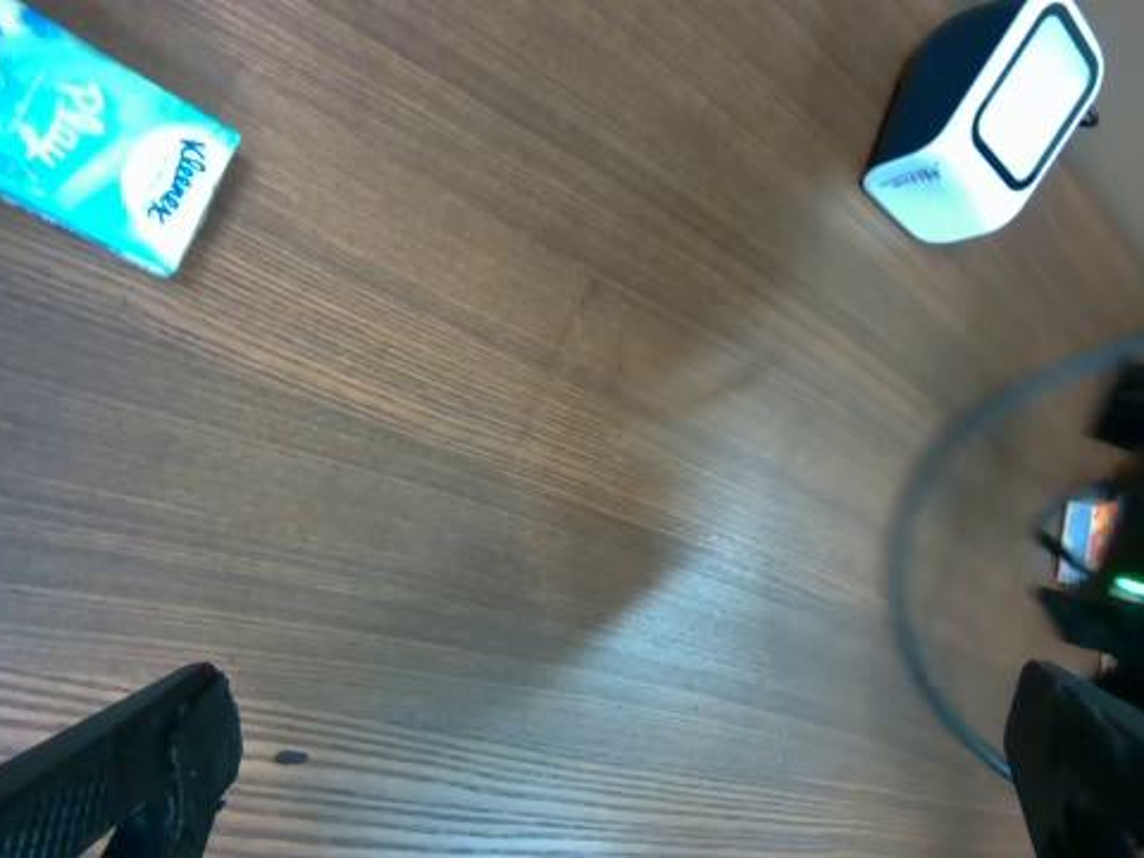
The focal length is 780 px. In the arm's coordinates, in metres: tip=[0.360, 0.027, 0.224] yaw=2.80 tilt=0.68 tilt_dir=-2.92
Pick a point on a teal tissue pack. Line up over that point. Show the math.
Teal tissue pack: pixel (32, 115)
Where the gripper would land: (263, 457)
Gap right in the picture ≈ -0.062 m
Gap up in the picture ≈ 0.108 m
Picture right, in the arm's axes = (cos(yaw), sin(yaw)) = (cos(2.80), sin(2.80)) = (-0.942, 0.335)
Picture up, in the arm's axes = (-sin(yaw), cos(yaw)) = (-0.335, -0.942)
Move = gap right · picture right + gap up · picture up = -0.062 · (-0.942, 0.335) + 0.108 · (-0.335, -0.942) = (0.022, -0.123) m
Target = tip + move = (0.360, 0.027) + (0.022, -0.123) = (0.382, -0.096) m
Length of the move = √(0.022² + (-0.123)²) = 0.125 m
Lined up already (within 0.02 m)? 0.125 ≥ 0.02, so no
